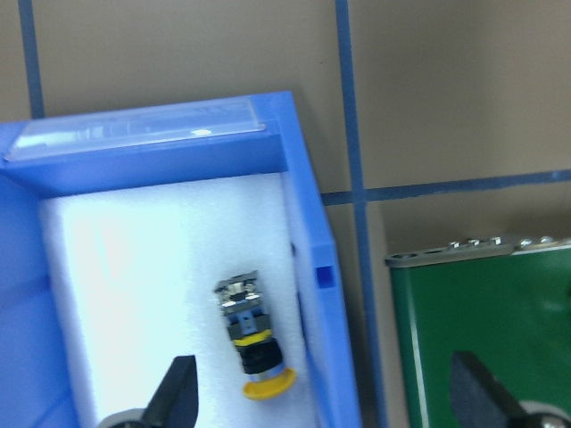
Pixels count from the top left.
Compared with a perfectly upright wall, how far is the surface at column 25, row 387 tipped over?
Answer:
3 deg
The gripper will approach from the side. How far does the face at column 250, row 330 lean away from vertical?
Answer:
82 deg
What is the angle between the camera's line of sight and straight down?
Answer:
4 deg
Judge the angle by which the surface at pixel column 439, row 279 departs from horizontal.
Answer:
0 deg
